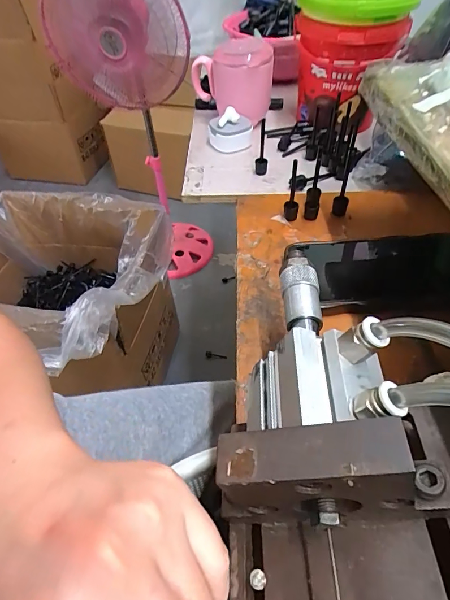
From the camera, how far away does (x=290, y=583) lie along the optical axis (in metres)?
0.172

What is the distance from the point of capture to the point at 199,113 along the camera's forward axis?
1.938 feet

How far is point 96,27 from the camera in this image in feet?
2.880

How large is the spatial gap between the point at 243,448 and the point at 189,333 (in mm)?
1045

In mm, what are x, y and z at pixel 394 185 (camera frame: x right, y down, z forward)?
(183, -124, 408)

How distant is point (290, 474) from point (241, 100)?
0.517m

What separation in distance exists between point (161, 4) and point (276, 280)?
847 millimetres

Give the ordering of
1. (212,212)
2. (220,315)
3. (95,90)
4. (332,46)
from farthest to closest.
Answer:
1. (212,212)
2. (220,315)
3. (95,90)
4. (332,46)

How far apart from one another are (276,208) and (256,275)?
0.328 feet

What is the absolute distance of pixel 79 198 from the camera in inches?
35.53

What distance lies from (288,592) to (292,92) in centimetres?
63.6

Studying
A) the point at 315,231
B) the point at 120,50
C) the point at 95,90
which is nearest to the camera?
the point at 315,231

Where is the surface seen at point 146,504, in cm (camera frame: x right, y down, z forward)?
(-2.7, 7.0, 13.0)

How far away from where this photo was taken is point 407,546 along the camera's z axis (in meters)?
0.167

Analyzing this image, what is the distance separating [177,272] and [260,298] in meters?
1.077

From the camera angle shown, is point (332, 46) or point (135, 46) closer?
point (332, 46)

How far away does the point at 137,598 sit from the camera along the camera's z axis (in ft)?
0.359

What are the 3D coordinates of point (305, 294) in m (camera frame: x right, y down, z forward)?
(0.049, -0.003, 0.227)

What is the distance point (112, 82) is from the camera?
3.209 ft

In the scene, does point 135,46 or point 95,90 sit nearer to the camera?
point 135,46

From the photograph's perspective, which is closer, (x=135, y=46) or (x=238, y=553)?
(x=238, y=553)

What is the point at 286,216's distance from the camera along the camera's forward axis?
0.390 meters

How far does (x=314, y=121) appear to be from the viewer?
1.720 feet
